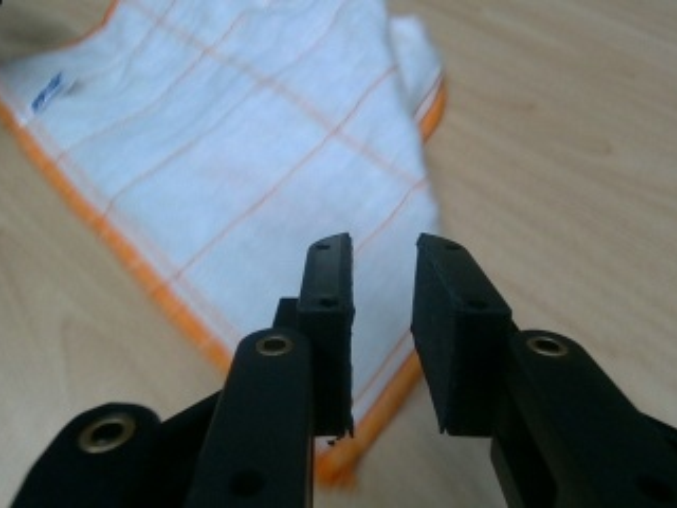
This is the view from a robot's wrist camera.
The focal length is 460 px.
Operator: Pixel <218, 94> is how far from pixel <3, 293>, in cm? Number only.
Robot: 12.9
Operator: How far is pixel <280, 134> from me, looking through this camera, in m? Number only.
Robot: 0.219
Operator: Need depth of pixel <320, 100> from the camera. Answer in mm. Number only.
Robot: 231
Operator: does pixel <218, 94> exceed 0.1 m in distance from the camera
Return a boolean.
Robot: True
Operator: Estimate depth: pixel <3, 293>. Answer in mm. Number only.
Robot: 173
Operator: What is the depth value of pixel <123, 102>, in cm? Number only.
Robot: 22.8
